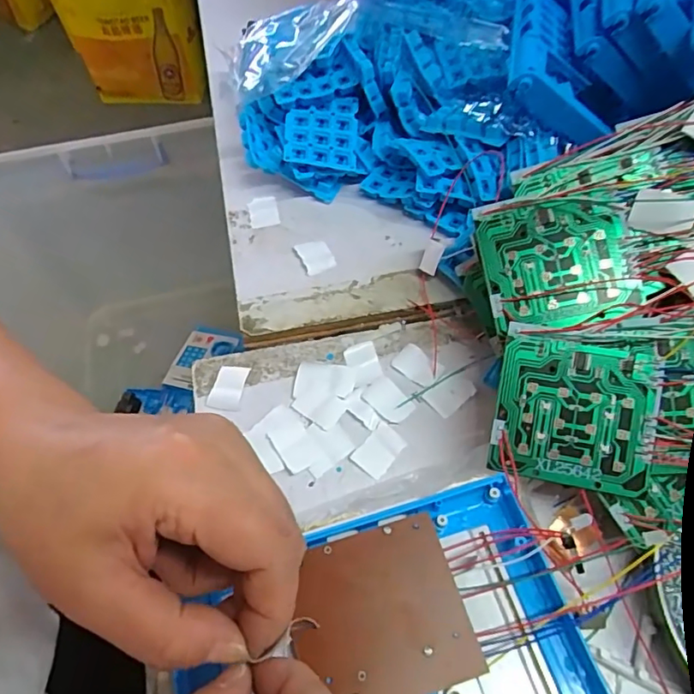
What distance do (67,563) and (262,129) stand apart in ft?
1.084

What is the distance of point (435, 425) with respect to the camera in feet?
1.040

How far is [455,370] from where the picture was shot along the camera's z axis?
33.4 centimetres

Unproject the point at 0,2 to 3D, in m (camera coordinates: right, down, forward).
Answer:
(-1.096, -1.090, 1.714)

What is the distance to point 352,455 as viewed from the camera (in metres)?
0.308

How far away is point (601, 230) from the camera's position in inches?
10.89

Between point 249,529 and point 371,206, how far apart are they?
0.282 metres

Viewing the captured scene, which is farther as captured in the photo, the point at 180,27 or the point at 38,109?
the point at 38,109

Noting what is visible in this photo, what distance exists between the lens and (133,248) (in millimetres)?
1036

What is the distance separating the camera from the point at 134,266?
3.437 ft

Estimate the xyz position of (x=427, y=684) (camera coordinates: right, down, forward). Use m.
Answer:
(0.032, 0.136, 0.218)

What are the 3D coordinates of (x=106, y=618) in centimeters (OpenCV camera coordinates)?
(-7.6, 8.5, 17.0)

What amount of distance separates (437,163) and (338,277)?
4.03 inches

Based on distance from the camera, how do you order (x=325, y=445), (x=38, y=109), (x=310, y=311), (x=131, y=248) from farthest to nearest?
(x=38, y=109)
(x=131, y=248)
(x=310, y=311)
(x=325, y=445)

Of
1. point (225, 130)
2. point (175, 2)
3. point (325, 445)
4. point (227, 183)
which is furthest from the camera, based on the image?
point (175, 2)

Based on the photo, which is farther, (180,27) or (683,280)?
(180,27)

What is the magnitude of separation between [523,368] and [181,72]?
1.537 meters

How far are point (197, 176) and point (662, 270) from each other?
34.19 inches

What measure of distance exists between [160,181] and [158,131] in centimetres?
9.0

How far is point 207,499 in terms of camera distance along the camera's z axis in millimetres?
170

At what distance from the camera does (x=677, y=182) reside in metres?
0.275

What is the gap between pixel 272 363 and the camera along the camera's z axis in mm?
341
